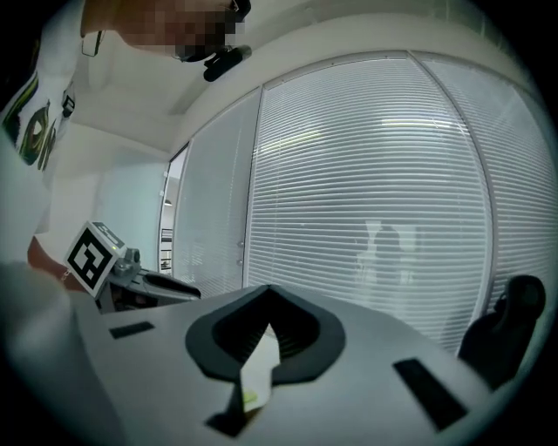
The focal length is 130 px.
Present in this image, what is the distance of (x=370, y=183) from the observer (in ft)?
1.351

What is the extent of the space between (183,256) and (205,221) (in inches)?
21.05

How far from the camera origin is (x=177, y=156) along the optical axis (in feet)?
5.647

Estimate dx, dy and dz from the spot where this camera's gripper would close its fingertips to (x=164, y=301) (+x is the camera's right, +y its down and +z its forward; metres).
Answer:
(-0.135, 0.050, 0.013)

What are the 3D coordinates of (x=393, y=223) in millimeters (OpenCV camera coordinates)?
(398, 9, 363)

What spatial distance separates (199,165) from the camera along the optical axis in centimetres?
110.8

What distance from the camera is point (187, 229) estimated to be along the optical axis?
109.0cm

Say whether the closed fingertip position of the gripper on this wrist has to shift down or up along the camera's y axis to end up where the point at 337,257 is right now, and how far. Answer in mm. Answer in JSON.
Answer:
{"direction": "down", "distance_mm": 82}

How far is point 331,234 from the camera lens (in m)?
0.470

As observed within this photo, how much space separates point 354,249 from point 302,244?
20.1 cm

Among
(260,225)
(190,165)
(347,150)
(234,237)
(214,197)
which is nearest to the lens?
(347,150)

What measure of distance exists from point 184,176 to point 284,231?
1432 mm

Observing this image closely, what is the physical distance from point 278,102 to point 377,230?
0.916 metres

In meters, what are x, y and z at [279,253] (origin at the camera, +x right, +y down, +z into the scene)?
(0.011, 0.143, 0.572)

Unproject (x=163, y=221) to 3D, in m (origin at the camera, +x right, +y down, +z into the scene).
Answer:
(-2.020, 0.017, 1.923)

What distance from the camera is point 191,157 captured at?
1.271 metres

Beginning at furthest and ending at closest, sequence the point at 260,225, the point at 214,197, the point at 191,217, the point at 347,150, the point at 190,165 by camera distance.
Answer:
the point at 190,165, the point at 191,217, the point at 214,197, the point at 260,225, the point at 347,150

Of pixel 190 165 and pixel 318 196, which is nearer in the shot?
pixel 318 196

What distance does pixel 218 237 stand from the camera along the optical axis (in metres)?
0.808

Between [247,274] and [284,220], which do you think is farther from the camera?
[247,274]

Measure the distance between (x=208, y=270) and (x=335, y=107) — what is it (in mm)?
1240

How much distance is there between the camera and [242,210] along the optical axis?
2.337 feet

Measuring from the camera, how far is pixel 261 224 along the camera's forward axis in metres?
0.640

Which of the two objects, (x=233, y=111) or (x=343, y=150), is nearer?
(x=343, y=150)

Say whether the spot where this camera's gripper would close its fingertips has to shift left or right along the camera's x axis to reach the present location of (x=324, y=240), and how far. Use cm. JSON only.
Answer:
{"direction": "right", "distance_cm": 18.9}

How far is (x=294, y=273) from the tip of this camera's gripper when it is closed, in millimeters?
459

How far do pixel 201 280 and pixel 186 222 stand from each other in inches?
22.78
